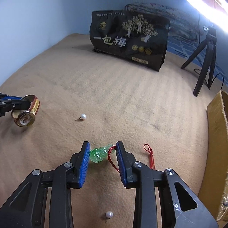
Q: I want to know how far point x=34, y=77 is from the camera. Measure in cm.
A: 23.6 cm.
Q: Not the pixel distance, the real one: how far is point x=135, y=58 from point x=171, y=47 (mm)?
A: 400 mm.
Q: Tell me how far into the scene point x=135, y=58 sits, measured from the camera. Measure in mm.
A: 259 mm.
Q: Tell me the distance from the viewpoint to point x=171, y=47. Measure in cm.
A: 45.8 cm.
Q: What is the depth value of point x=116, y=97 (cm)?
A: 19.3 cm.
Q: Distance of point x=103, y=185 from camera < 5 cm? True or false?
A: False.
